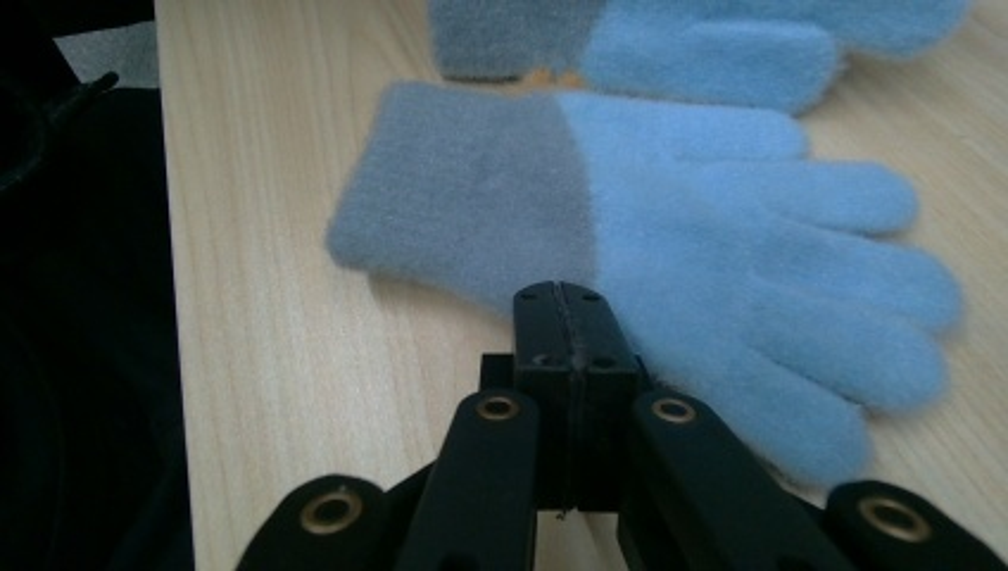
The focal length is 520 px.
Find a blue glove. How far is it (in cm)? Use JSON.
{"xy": [659, 203], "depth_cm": 10.5}
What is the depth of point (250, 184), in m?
0.149
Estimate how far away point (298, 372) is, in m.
0.120
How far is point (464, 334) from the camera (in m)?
0.113
